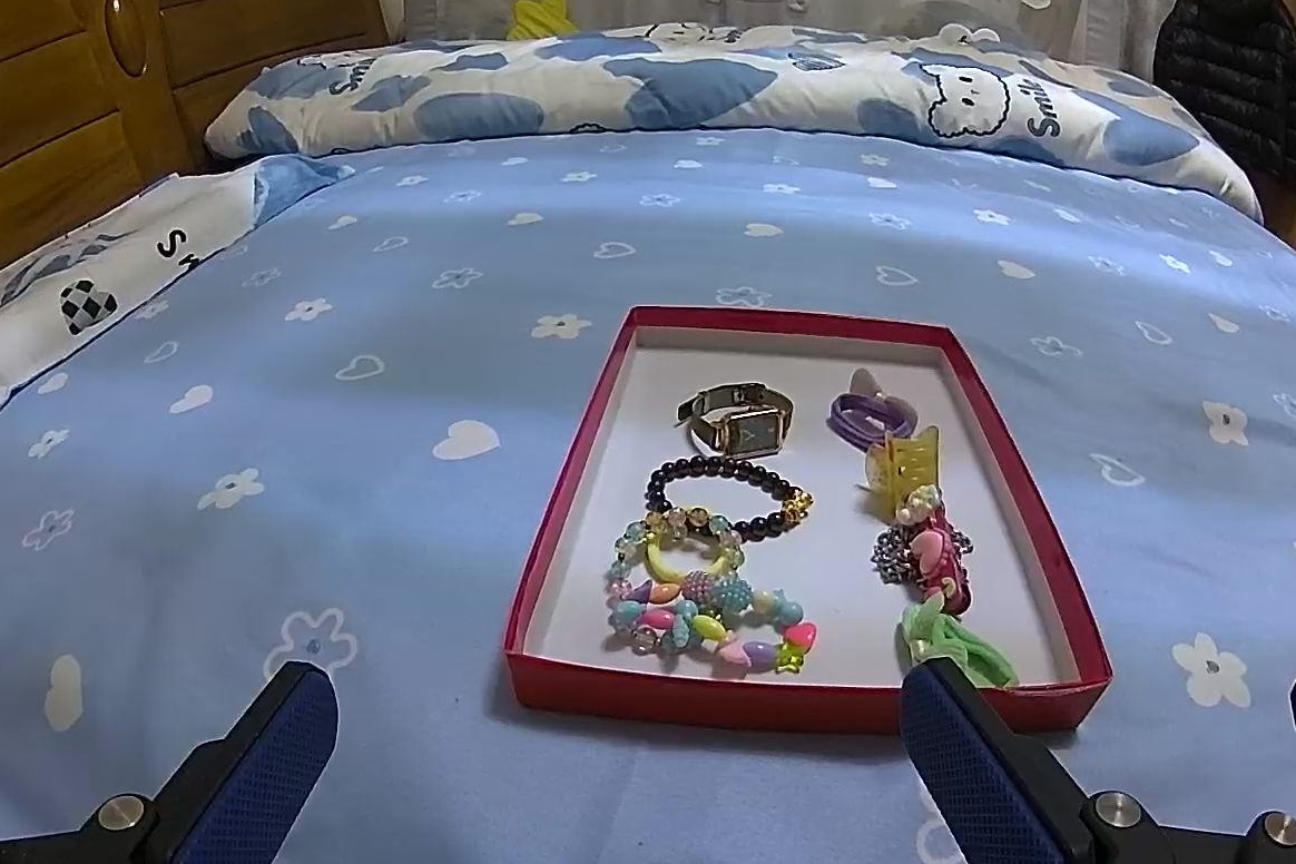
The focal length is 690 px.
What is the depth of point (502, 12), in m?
1.54
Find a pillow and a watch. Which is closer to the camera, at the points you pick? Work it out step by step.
Pillow: at (35, 312), depth: about 56.0 cm
Watch: at (752, 428), depth: about 39.6 cm
Comparison: 39.6 < 56.0
Answer: watch
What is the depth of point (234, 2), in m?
1.04
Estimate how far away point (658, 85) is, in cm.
101.8
